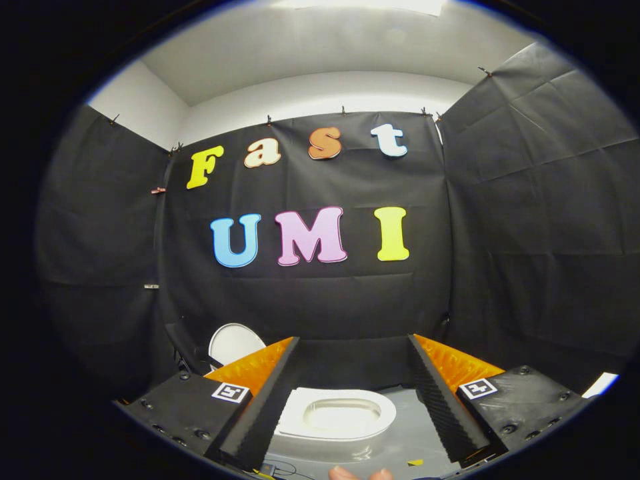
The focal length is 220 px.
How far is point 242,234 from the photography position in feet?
3.82

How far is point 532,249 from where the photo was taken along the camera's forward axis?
519mm

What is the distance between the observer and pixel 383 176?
1.11 m

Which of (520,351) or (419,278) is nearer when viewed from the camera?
(520,351)

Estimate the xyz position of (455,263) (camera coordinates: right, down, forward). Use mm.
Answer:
(683, 132, 957)

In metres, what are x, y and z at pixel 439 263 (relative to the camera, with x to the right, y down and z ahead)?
(0.605, 0.132, 0.987)

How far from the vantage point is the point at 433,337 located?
94.6cm

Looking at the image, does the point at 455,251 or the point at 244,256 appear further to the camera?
the point at 244,256

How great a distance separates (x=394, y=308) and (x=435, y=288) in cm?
24.3

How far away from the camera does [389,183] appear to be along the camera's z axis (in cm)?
110.3

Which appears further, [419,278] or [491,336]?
[419,278]

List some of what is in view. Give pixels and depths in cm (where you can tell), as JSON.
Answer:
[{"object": "small yellow scrap", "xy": [415, 462]}, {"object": "smooth grey floor", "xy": [406, 433]}, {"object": "round white disc", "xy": [235, 343]}, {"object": "small white ceramic toilet", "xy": [336, 417]}, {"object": "black cloth wall", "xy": [323, 300], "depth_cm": 103.8}]

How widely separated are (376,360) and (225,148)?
178.4cm

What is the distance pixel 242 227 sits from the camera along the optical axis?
1174mm

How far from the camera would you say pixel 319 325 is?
101.8cm

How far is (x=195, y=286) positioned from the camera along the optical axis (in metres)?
1.14

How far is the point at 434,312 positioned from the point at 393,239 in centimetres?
49.3

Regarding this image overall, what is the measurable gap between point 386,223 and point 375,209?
0.10m
